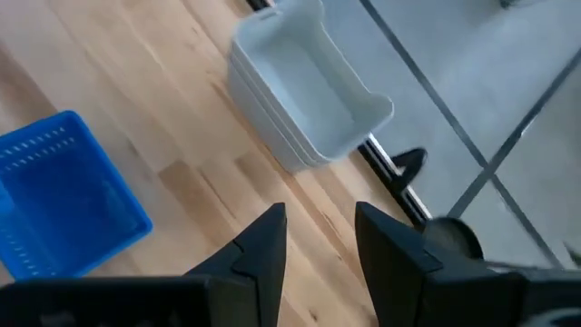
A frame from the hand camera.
How far are the pincers' tips from the blue basket @ 73,217?
1: 13.9 in
2: 9.5 in
3: 20.3 in
Answer:
1
